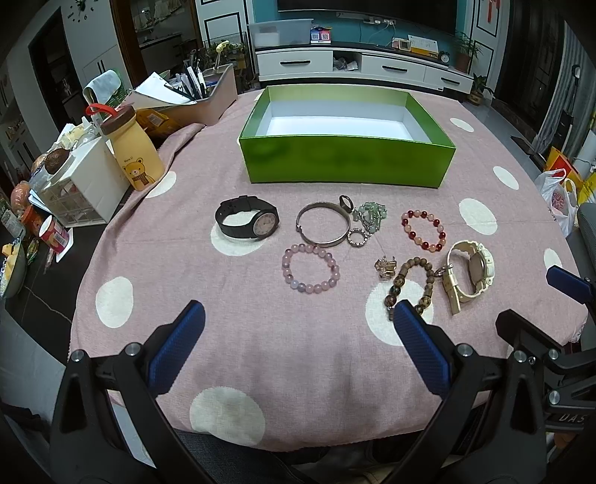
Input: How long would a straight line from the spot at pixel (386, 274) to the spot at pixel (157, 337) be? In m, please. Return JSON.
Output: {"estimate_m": 0.202}
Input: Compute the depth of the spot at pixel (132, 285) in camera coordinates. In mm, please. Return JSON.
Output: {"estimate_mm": 221}
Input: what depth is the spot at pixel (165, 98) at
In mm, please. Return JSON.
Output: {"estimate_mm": 321}
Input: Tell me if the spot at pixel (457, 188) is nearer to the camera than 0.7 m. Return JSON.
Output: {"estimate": true}
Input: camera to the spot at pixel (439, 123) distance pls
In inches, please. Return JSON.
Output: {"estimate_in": 16.1}
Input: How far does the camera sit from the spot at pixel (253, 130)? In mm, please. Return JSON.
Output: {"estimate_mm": 299}
